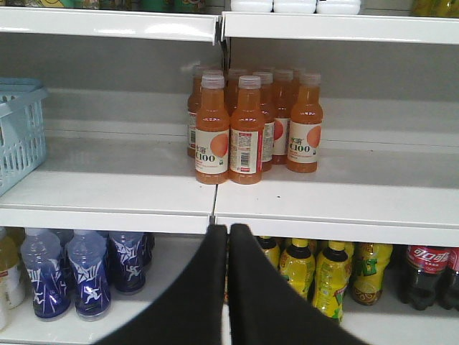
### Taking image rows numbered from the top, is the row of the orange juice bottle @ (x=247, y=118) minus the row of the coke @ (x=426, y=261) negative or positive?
negative

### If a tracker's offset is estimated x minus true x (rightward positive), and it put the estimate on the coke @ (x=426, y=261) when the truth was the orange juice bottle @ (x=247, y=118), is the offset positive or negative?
positive

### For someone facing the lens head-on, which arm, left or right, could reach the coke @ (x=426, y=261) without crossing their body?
left

